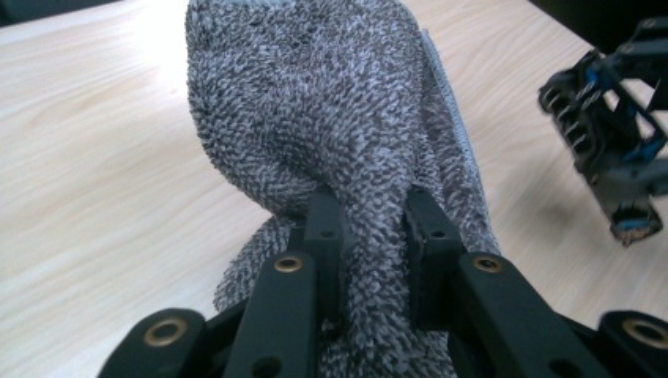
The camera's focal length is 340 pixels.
Taking depth into account, the spot at pixel (434,320) and the spot at pixel (100,199) are 24.0 centimetres apart.
The spot at pixel (434,320) appears at a camera distance of 7.8 centimetres.
A string stretched from the spot at pixel (637,65) to the spot at pixel (541,140) would measure 14.4 centimetres.
The depth of the spot at pixel (241,158) is 10.3 centimetres.
Comparing how far the spot at pixel (541,140) and the spot at pixel (106,268) are from the camera, the nearer is the spot at pixel (106,268).
